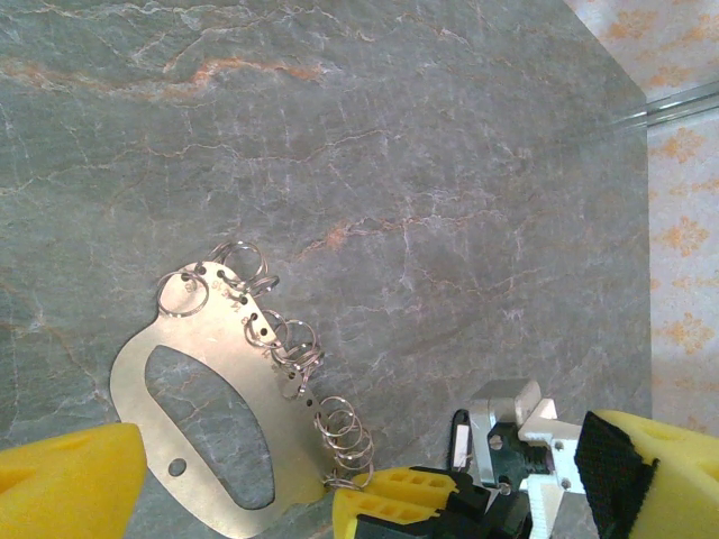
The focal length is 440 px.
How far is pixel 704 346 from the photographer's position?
1.973 ft

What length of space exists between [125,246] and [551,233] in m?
0.393

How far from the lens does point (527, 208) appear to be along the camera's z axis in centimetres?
42.0

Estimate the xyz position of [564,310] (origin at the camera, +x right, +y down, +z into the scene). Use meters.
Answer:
(0.217, 0.041, 0.453)

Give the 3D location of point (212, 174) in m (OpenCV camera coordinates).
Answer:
(-0.072, -0.049, 0.224)

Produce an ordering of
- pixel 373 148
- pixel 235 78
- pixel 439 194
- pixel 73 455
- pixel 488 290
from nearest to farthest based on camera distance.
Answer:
1. pixel 73 455
2. pixel 235 78
3. pixel 373 148
4. pixel 439 194
5. pixel 488 290

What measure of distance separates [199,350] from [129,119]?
0.369ft

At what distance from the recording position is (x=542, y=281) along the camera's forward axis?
428mm

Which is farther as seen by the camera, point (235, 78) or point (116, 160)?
point (235, 78)

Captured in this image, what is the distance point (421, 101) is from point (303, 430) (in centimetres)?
24.6

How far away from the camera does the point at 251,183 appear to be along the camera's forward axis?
23.8 cm

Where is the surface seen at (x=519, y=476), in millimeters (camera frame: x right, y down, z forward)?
(69, 86, 183)

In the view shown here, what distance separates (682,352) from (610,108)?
13.99 inches

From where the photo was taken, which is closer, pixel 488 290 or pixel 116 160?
pixel 116 160

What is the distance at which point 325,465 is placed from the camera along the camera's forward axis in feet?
0.837

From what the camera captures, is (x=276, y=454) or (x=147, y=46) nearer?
(x=147, y=46)

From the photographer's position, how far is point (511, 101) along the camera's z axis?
1.359ft

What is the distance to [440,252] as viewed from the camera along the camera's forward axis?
13.13 inches

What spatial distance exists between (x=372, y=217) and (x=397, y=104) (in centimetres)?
8.8

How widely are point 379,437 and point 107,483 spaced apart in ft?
0.737

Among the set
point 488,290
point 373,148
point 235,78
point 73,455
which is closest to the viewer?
point 73,455

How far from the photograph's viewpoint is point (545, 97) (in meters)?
0.458

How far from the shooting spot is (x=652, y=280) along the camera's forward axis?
0.665 m
